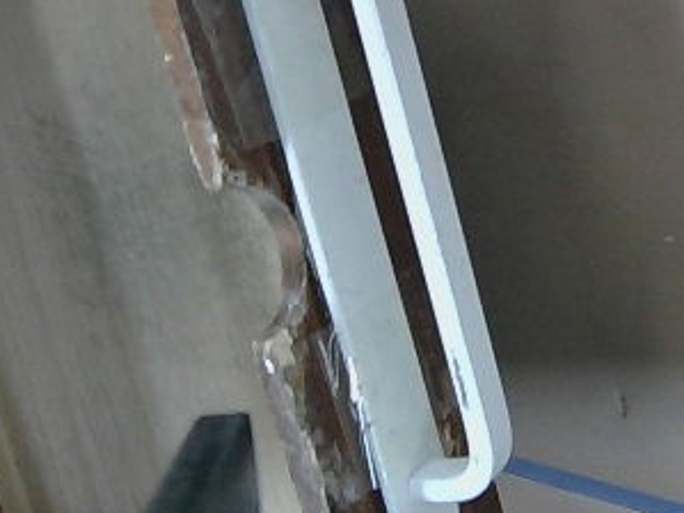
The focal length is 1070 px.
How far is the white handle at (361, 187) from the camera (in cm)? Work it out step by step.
Real size ≈ 3.8 cm
Opposite edges: (300, 205), (444, 165)
Size in pixels = √((444 - 300)² + (205 - 165)²) = 149 px
Distance from the camera = focal length · real size / size in pixels = 1070 · 3.8 / 149 = 27.3 cm
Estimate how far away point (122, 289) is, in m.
0.39
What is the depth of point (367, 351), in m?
0.28
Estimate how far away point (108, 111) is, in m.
0.36
